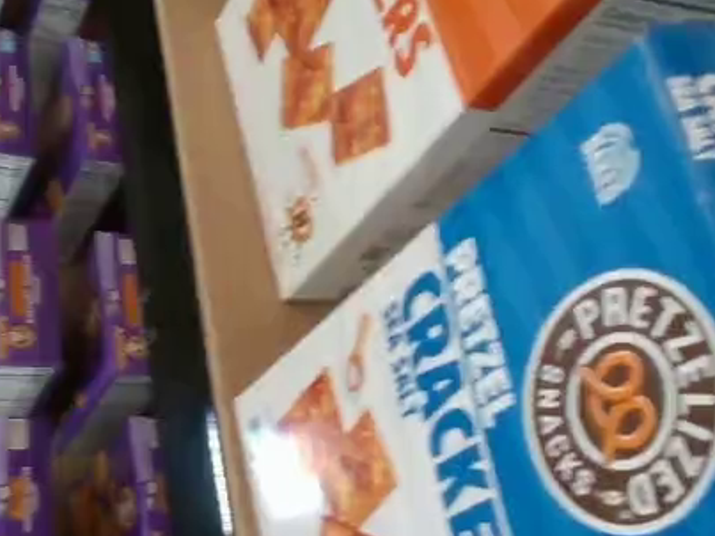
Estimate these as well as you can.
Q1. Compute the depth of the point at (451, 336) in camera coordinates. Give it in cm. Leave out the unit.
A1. 28.4

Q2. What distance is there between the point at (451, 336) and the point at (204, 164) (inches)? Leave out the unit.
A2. 7.6

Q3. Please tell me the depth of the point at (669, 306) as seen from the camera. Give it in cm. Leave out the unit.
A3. 22.7

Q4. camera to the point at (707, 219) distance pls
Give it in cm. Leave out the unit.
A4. 22.1

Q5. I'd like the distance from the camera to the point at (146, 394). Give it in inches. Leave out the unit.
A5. 37.1

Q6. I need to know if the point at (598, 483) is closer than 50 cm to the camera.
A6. Yes.

